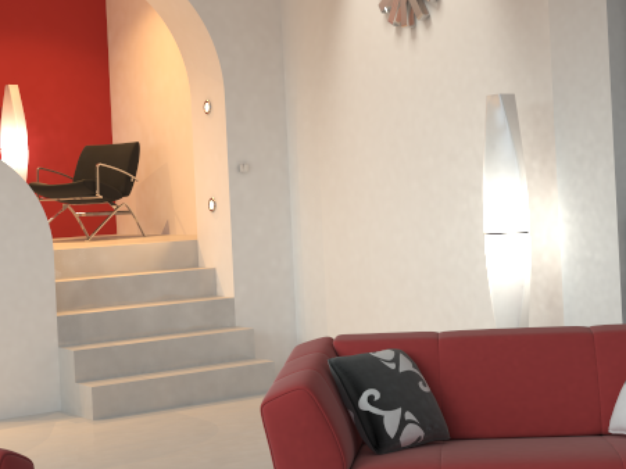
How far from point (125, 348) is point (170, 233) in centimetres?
269

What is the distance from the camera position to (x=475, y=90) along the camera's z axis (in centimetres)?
713

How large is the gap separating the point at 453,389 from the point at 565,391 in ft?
1.38

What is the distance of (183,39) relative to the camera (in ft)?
28.9

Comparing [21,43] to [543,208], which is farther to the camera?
[21,43]

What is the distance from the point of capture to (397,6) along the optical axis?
298 inches

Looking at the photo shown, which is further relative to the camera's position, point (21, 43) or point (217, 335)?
point (21, 43)

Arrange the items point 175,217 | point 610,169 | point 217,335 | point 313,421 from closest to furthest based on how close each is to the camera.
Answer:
point 313,421
point 610,169
point 217,335
point 175,217

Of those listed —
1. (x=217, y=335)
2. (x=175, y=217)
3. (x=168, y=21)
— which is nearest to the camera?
(x=217, y=335)

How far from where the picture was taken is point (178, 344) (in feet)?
26.6

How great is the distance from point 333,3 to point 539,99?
2.09 m

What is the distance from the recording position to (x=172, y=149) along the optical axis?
1036 cm

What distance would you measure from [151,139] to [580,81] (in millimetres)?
5294

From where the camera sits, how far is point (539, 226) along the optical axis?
6.76 m

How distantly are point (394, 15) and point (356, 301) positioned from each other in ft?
6.37

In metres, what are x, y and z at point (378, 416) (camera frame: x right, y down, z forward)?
(0.23, 0.64, 4.37)

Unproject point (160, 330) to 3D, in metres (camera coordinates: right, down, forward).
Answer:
(-1.02, 0.64, 8.32)

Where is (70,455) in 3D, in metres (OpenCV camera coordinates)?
(-1.27, 1.15, 6.52)

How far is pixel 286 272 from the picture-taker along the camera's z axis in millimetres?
8861

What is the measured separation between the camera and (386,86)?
7.84m

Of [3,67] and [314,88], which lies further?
[3,67]

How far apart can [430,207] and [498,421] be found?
3.02m

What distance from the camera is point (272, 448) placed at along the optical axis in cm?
414
